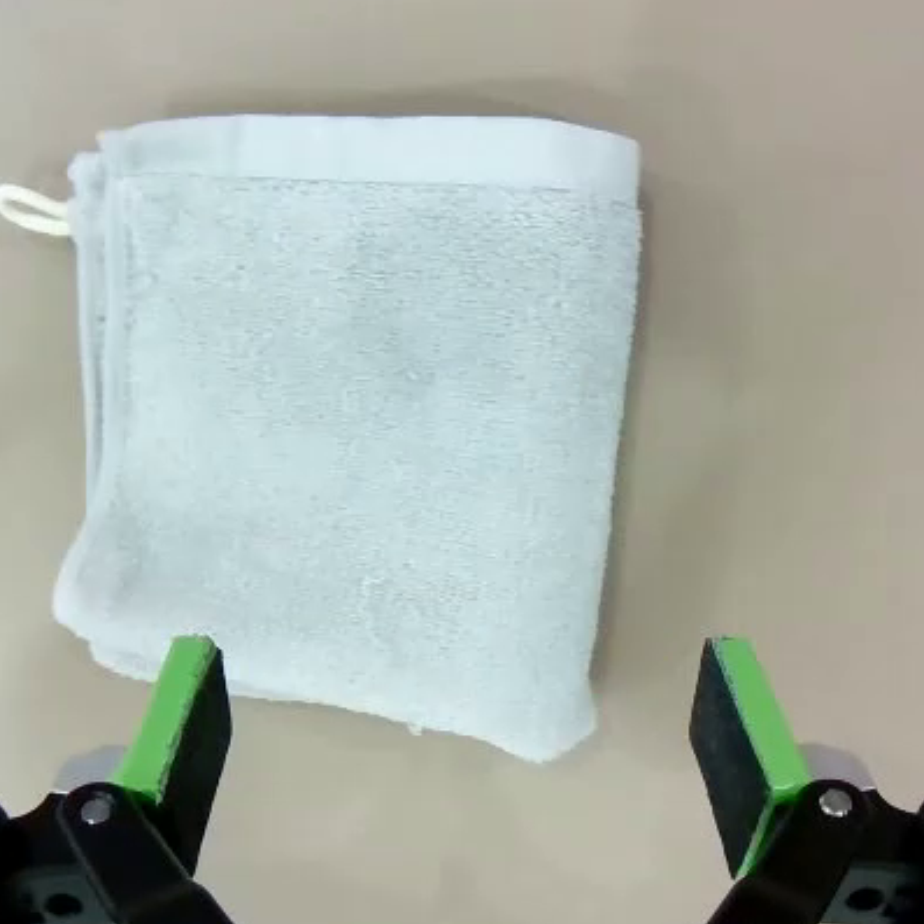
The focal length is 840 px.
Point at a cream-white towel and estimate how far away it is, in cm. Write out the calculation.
Position in the image: (357, 448)
Edge pixels: (331, 703), (359, 117)
Size in the image = √((359 - 331)² + (703 - 117)²) = 587 px
Physical size ≈ 17.6 cm
Distance = focal length · physical size / size in the image = 840 · 17.6 / 587 = 25.2 cm
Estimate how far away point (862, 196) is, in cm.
21.8
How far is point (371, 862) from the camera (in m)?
0.290
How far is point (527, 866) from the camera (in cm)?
27.6
